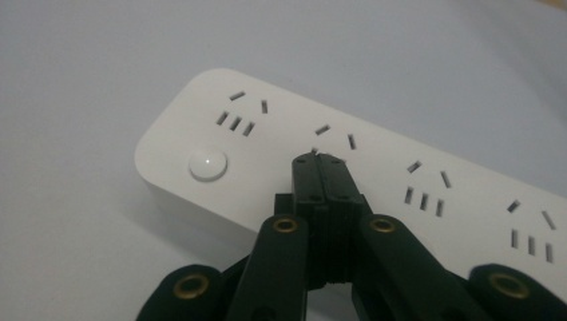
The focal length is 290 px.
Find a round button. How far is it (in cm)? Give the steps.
Pixel: (207, 161)
Opposite edges: (189, 164), (226, 164)
Span in the image = 226 − 189 = 37 px
Physical span ≈ 1.5 cm
Distance from the camera = focal length × physical span ÷ span in the image = 290 × 1.5 ÷ 37 = 11.8 cm
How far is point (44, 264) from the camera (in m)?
0.12
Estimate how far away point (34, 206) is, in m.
0.13
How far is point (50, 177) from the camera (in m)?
0.14
